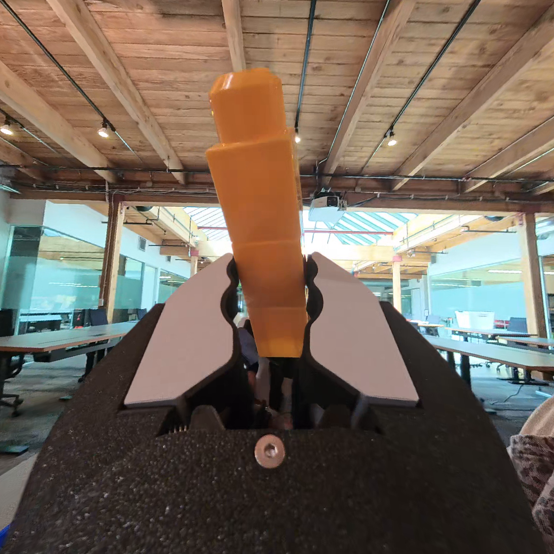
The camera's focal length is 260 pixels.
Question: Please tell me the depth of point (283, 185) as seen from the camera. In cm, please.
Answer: The camera is 9.4 cm from point (283, 185).

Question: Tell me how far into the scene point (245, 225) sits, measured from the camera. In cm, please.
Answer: Close to 10.4 cm.

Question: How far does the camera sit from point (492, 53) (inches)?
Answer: That's 93.0 in.

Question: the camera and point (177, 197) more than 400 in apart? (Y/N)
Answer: N

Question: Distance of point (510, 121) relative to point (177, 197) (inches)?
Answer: Somewhere around 189.9 in.

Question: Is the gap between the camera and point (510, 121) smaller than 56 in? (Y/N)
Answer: N

